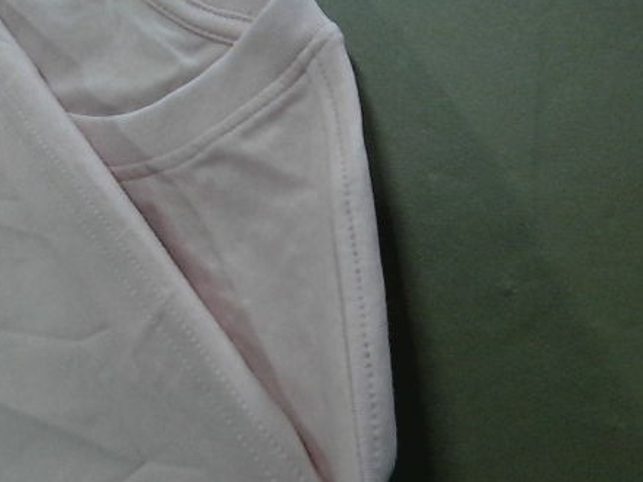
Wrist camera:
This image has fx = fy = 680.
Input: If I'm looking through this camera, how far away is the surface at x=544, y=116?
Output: approx. 6.9 in
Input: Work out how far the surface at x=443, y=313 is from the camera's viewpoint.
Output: approx. 7.1 in
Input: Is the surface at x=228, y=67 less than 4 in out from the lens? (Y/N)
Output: N
